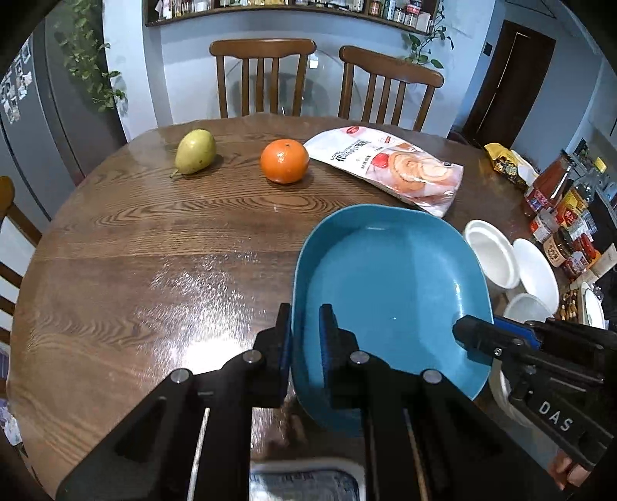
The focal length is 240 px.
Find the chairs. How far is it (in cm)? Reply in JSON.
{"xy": [348, 84], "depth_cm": 71.8}
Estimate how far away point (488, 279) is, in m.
0.169
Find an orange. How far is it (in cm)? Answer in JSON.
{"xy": [284, 161], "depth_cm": 26.0}
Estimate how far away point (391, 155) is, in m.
0.286
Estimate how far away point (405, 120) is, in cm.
119.3
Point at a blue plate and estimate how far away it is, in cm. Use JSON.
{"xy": [389, 292], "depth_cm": 14.0}
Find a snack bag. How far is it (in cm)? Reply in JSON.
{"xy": [389, 165], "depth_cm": 27.6}
